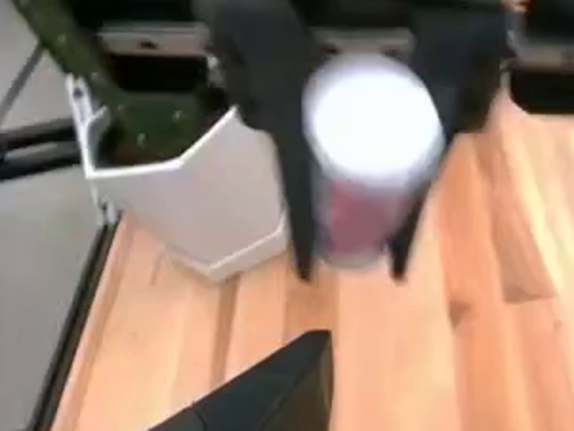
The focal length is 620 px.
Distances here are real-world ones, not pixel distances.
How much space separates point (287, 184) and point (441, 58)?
0.195 ft

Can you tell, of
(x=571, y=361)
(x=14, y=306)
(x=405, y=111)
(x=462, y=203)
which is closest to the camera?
(x=405, y=111)

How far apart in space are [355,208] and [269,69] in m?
0.067

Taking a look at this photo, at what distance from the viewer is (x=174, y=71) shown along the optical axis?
0.762ft

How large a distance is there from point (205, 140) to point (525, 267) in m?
0.260

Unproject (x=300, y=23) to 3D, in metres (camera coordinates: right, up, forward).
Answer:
(0.005, 0.056, 0.189)

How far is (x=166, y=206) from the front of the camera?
49.9cm

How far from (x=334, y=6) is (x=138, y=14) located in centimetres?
6.1

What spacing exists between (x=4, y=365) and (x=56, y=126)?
124.5cm

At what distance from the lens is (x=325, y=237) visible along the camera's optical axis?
0.564 feet

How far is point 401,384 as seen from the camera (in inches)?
17.00

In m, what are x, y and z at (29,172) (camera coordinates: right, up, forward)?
(-0.289, 0.048, 0.793)

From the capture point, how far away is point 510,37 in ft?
0.642

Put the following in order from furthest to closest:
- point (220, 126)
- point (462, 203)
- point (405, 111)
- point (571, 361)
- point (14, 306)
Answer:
point (14, 306)
point (462, 203)
point (220, 126)
point (571, 361)
point (405, 111)

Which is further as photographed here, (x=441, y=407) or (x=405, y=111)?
(x=441, y=407)

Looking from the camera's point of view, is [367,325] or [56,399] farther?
[56,399]

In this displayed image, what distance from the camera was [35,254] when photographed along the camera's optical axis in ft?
6.976

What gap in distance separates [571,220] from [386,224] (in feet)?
1.253

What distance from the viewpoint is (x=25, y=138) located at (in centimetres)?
80.9

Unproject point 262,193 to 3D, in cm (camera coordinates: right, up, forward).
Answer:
(-1.7, 1.7, 52.5)

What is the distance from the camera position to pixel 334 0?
0.199 meters

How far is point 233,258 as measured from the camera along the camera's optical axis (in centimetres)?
54.6

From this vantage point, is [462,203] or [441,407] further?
[462,203]
